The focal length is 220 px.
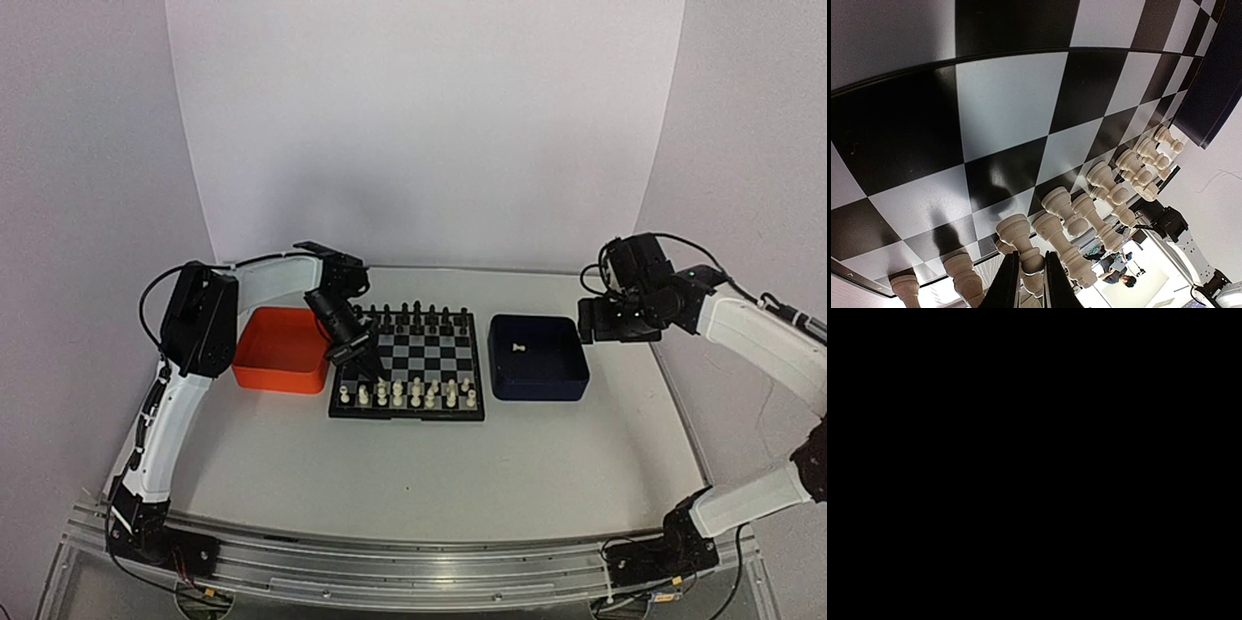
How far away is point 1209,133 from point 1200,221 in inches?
24.40

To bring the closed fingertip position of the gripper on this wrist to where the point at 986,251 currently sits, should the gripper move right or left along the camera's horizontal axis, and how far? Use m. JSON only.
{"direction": "left", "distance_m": 0.028}

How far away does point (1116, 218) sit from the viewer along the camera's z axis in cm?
49.9

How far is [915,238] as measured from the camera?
7.6 centimetres

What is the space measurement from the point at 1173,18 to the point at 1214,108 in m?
0.150

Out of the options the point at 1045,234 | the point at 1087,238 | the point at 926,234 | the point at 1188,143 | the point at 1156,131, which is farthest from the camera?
the point at 1188,143

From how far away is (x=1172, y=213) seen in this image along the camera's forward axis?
482mm

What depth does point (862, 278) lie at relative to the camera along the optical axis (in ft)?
0.239

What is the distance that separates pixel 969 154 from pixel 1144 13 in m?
0.078

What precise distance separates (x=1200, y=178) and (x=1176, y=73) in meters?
0.631

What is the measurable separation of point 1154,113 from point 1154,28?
7.8 centimetres

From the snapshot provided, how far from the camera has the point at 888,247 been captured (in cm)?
6.9

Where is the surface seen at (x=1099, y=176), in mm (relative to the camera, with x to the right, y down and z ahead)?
(41, 16, 125)

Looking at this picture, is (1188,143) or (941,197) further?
(1188,143)

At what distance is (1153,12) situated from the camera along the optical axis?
2.46 inches

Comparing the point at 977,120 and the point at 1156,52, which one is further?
the point at 1156,52

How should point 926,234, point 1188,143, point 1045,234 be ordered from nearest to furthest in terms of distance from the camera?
point 926,234
point 1045,234
point 1188,143

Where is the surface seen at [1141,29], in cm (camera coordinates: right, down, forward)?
(4.1, -4.5, 6.6)

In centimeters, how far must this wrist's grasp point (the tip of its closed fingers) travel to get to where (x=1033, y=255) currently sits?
0.4

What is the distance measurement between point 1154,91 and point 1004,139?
0.315 feet

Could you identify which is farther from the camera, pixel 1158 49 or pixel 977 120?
pixel 1158 49

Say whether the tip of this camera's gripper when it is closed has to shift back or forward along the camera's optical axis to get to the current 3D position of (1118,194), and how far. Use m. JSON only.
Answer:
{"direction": "forward", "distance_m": 0.025}

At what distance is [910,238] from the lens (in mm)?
74

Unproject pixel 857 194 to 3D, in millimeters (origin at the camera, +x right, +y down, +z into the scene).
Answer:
(-48, 12, 47)

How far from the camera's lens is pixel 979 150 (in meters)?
0.064

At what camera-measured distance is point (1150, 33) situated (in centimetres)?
7.0

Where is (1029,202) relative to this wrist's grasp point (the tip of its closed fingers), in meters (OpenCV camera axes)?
(0.000, -0.026, 0.017)
